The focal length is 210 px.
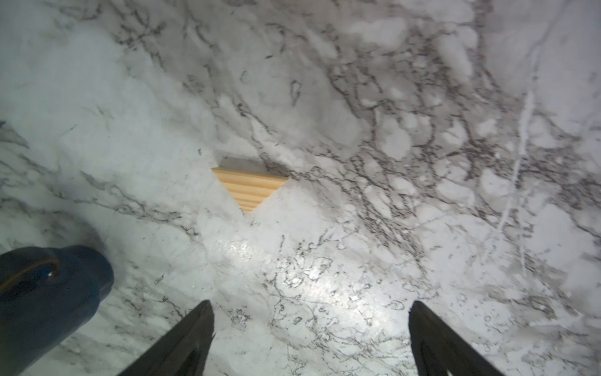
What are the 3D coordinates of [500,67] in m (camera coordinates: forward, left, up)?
(0.150, -0.137, 0.084)

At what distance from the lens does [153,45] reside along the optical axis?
14.8cm

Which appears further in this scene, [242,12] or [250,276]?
[250,276]

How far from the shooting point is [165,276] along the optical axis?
182mm

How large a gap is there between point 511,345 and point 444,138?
0.637ft

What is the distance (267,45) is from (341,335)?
231 mm

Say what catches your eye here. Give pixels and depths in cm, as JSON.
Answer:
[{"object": "desk", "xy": [325, 97], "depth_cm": 15.5}]

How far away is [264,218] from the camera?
0.565 ft

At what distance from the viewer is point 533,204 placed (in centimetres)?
16.9

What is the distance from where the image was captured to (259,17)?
0.14 metres

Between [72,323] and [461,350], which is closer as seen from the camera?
[461,350]

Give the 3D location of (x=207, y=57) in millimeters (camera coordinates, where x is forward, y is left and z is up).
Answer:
(150, 73, 90)

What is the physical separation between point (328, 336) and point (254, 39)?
0.23 meters

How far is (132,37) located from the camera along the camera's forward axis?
5.81 inches

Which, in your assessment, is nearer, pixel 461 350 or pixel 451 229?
pixel 461 350

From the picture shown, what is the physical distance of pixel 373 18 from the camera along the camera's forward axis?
0.14 m

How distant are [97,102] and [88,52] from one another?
0.104 ft

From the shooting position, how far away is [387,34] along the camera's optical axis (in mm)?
147
